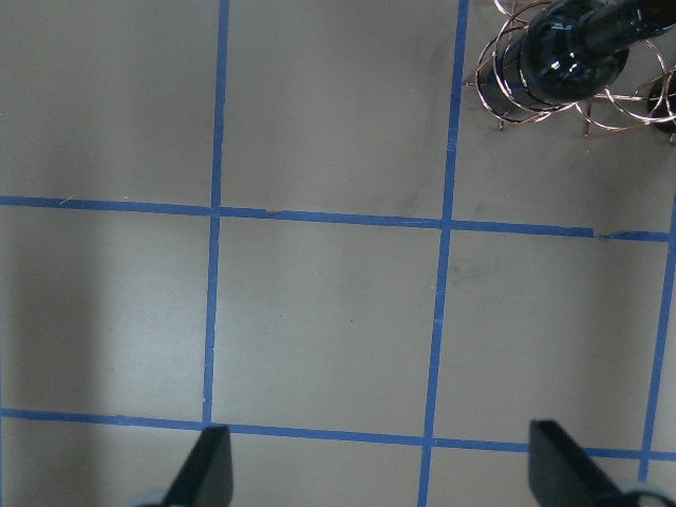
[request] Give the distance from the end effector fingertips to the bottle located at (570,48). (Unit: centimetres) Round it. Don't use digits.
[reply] Twenty-nine centimetres
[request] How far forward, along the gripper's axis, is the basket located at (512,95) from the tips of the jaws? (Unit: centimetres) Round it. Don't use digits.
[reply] Twenty-five centimetres
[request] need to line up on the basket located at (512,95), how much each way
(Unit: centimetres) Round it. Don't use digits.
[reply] Thirteen centimetres right, then sixteen centimetres up
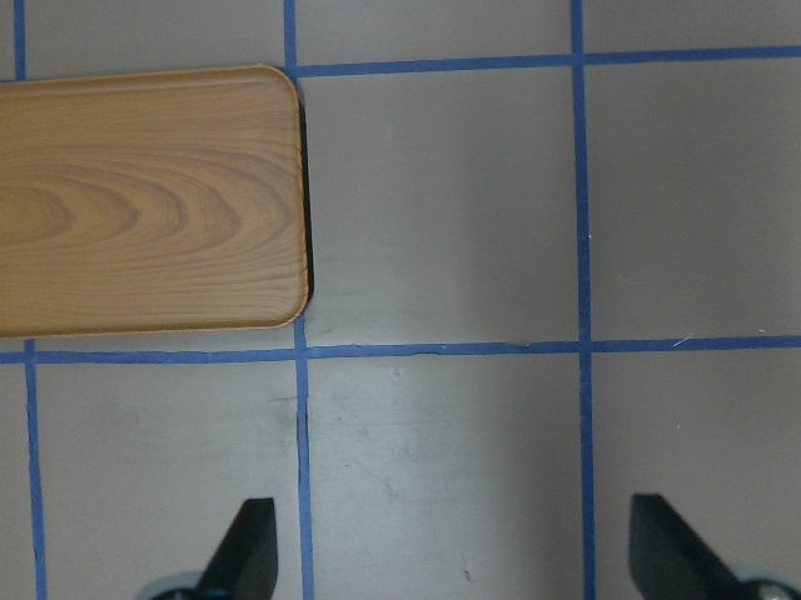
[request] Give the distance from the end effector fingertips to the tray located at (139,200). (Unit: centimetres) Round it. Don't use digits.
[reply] Forty-four centimetres
